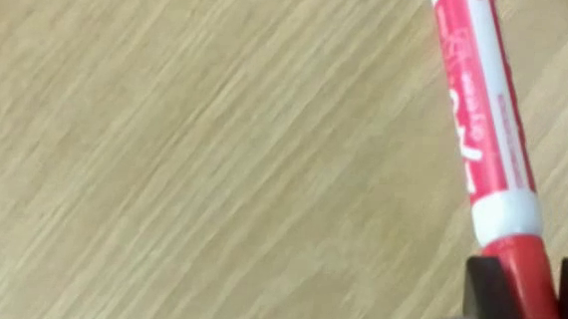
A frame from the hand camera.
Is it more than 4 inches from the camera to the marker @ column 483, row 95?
yes
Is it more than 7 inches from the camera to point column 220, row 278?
yes
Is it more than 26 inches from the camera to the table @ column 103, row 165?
no
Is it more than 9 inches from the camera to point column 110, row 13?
yes
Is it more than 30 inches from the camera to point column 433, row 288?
no
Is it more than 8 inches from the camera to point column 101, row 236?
yes
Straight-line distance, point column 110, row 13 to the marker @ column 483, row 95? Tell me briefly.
The estimated distance from the marker @ column 483, row 95 to point column 110, row 13 is 7.5 inches.
